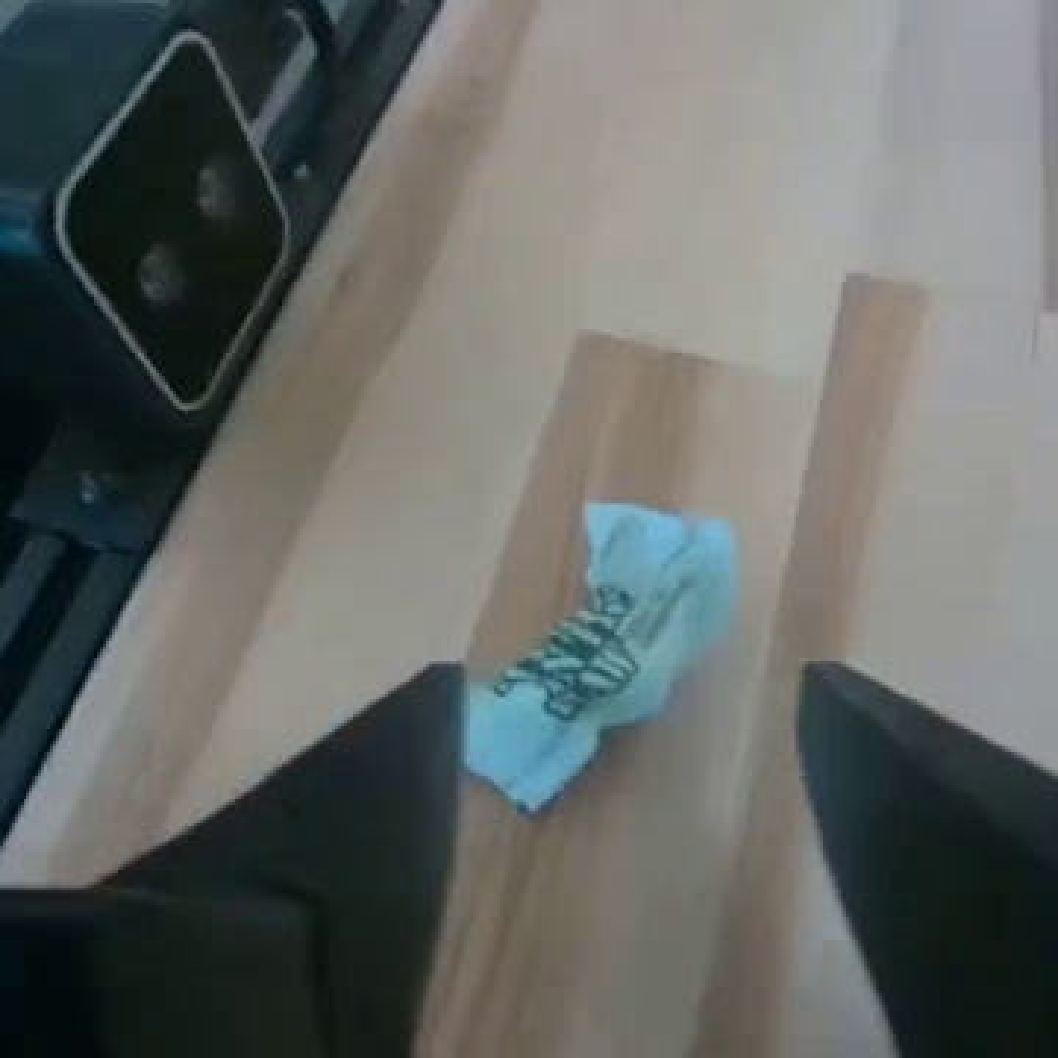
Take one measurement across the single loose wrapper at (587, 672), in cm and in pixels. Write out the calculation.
Real span ~ 4.8 cm
Opposite edges: (506, 795), (693, 514)
Span in pixels = sqrt((693 - 506)**2 + (795 - 514)**2) = 338 px
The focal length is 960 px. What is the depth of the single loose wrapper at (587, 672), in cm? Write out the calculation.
Distance = focal length * real span / span in pixels = 960 * 4.8 / 338 = 13.6 cm
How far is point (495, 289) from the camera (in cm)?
17.8
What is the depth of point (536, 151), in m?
0.195
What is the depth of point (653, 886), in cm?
12.9
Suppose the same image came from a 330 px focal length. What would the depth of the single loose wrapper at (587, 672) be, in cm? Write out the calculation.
Distance = focal length * real span / span in pixels = 330 * 4.8 / 338 = 4.7 cm
